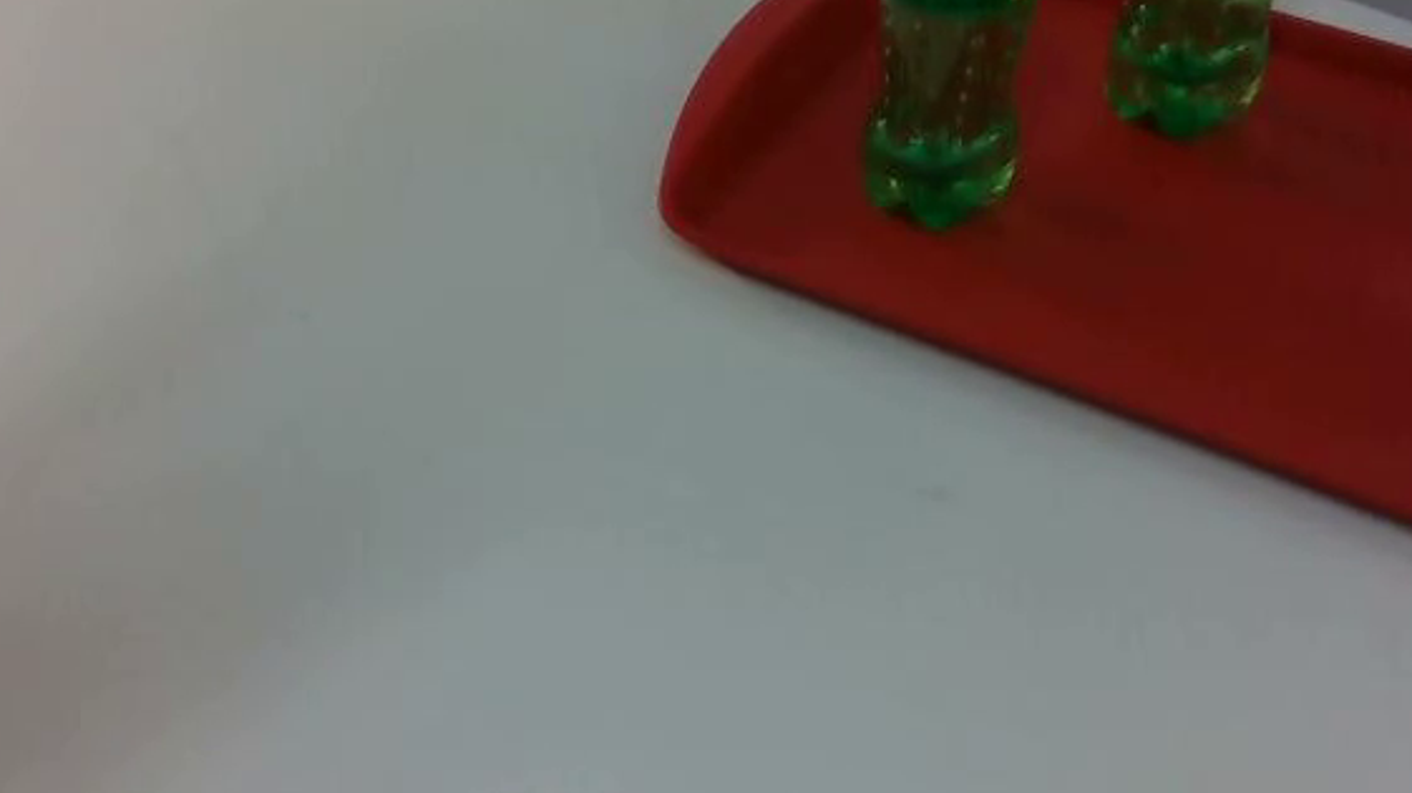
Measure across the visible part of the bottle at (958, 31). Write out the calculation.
Real size: about 4.9 cm
Edge pixels: (885, 25), (1022, 38)
Size in pixels = sqrt((1022 - 885)^2 + (38 - 25)^2) = 138 px
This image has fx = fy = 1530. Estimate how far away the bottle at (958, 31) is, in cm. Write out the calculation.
Depth = focal length * real size / size in pixels = 1530 * 4.9 / 138 = 54.3 cm
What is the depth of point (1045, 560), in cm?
49.6
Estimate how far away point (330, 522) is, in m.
0.517
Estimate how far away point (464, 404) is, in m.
0.552
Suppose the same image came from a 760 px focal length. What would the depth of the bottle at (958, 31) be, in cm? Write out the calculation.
Depth = focal length * real size / size in pixels = 760 * 4.9 / 138 = 27.0 cm
